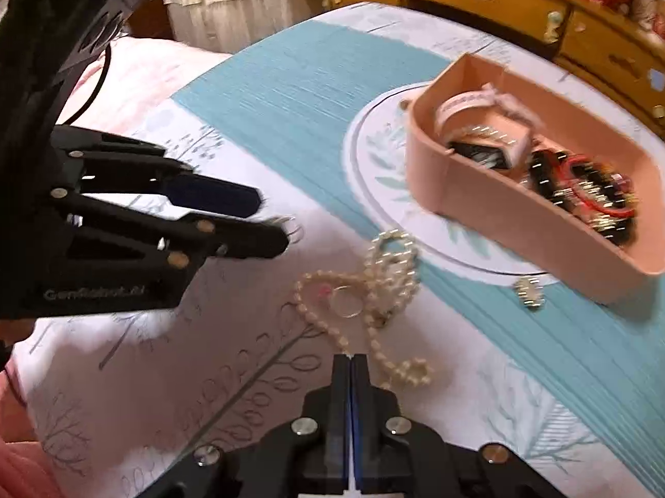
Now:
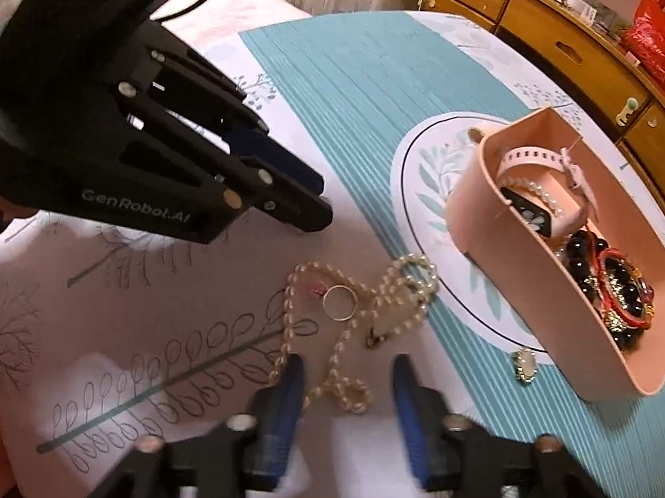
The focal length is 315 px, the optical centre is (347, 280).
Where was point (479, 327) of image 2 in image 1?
[474, 273]
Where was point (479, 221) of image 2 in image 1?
[436, 179]
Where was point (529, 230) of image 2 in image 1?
[482, 170]
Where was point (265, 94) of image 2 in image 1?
[213, 142]
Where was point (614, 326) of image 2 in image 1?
[603, 226]
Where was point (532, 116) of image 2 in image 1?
[452, 67]
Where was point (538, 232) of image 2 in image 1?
[494, 168]
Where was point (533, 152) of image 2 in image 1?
[461, 99]
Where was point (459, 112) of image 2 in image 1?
[391, 90]
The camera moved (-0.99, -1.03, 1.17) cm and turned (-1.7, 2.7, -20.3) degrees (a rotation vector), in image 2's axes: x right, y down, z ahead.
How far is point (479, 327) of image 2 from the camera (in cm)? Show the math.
In image 1: (474, 273)
Lens distortion: too large to triangulate
Estimated depth ≈ 15.2 cm
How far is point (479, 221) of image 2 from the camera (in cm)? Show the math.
In image 1: (436, 179)
Lens distortion: too large to triangulate
Estimated depth ≈ 14.3 cm
